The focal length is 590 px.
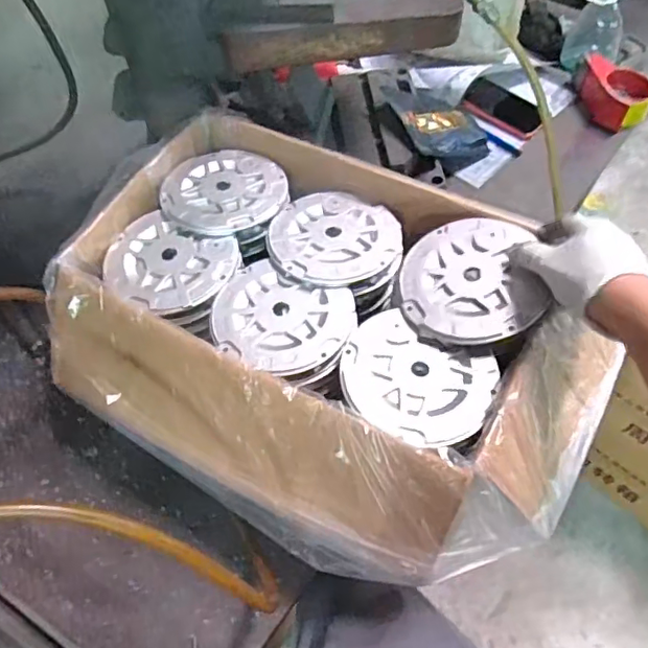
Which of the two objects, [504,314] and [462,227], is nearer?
[504,314]

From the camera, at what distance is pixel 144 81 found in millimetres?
722

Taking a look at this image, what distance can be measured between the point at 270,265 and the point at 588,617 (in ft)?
3.479

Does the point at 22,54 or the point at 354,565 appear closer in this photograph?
the point at 354,565

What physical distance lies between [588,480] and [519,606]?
0.986 ft

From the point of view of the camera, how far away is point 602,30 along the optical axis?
109.2 centimetres

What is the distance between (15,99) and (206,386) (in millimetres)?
866

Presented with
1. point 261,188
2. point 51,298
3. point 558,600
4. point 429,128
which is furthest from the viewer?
point 558,600

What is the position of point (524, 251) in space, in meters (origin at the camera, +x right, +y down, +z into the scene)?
(0.176, -0.064, 0.519)

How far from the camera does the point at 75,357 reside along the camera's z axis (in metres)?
0.585

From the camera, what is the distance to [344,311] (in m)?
0.565

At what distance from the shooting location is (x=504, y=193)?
90.9 cm

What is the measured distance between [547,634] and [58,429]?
1021 mm

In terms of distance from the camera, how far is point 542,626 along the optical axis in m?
1.183

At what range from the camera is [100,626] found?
0.608 meters

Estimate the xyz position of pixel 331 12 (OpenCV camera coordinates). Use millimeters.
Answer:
(8, -314, 593)

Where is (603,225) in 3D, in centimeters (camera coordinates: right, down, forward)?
(22.8, -8.0, 48.0)

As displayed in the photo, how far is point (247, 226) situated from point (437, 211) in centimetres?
19.8

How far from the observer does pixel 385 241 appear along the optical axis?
60.4 cm

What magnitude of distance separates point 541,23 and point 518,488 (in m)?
1.288

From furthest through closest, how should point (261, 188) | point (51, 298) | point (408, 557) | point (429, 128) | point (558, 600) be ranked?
point (558, 600)
point (429, 128)
point (261, 188)
point (51, 298)
point (408, 557)

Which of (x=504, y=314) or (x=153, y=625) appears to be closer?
(x=504, y=314)

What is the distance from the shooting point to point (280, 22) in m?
0.599
